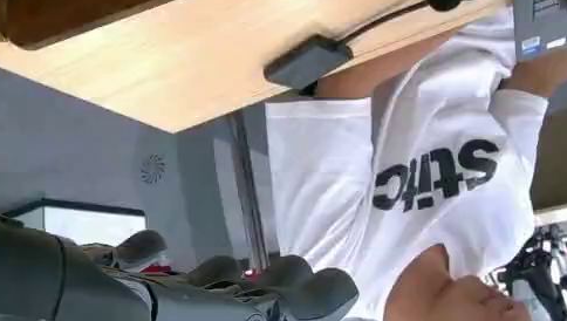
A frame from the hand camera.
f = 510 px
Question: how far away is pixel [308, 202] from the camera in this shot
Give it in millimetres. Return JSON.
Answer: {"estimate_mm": 697}

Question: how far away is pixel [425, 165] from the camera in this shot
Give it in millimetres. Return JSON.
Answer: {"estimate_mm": 725}

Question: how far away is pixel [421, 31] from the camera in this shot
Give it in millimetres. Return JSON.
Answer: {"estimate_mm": 484}

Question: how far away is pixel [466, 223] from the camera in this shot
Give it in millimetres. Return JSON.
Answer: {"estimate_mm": 730}

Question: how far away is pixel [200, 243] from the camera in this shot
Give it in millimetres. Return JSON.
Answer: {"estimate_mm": 1475}

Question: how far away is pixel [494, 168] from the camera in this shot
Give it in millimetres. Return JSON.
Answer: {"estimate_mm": 754}

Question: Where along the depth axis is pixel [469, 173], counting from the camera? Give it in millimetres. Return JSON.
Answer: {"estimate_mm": 738}

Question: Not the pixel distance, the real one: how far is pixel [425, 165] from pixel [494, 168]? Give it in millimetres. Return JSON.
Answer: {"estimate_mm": 107}

